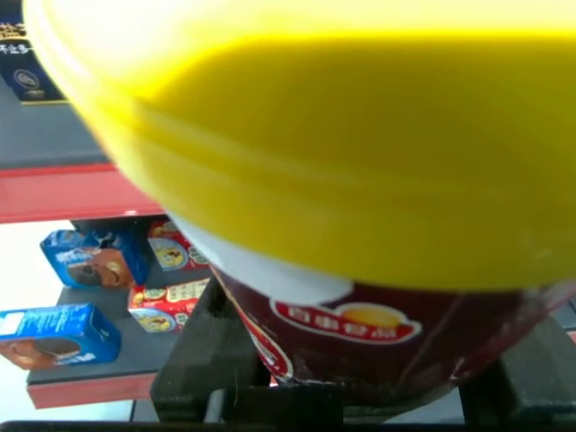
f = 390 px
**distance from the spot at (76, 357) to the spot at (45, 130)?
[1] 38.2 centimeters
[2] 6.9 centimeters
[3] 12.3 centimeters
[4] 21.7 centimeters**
1

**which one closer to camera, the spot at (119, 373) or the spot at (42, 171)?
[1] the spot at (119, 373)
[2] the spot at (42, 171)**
2

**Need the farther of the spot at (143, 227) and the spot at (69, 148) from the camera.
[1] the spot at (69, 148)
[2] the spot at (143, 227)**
2

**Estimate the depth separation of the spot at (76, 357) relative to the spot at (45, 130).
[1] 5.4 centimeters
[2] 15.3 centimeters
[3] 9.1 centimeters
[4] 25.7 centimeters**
4

